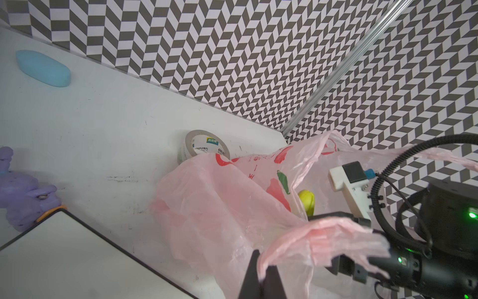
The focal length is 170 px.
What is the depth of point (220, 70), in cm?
51.2
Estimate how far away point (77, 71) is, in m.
0.326
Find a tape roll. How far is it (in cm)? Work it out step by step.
Position in the image: (201, 141)
Edge pixels: (181, 147), (224, 143)
Span in pixels = sqrt((224 - 181)^2 + (147 - 143)^2) = 43 px
True span: about 10.1 cm
Distance = focal length * true span / span in pixels = 170 * 10.1 / 43 = 39.9 cm
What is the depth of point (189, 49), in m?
0.442
